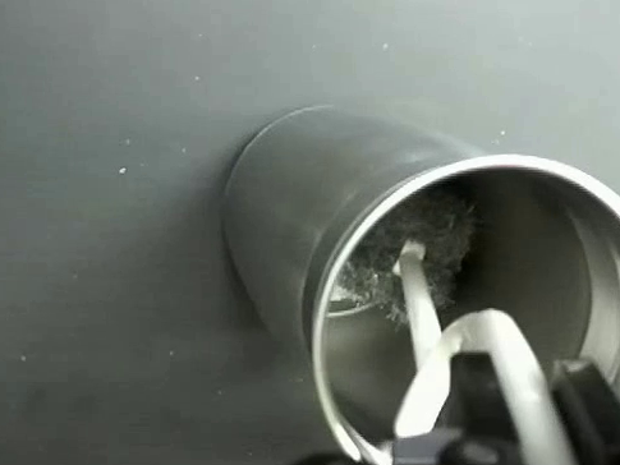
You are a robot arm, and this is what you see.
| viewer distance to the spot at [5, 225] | 0.42 metres |
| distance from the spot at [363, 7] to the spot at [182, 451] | 0.22 metres |
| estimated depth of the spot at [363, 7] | 0.43 metres |
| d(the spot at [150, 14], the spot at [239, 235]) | 0.11 metres |
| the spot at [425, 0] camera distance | 0.43 metres |
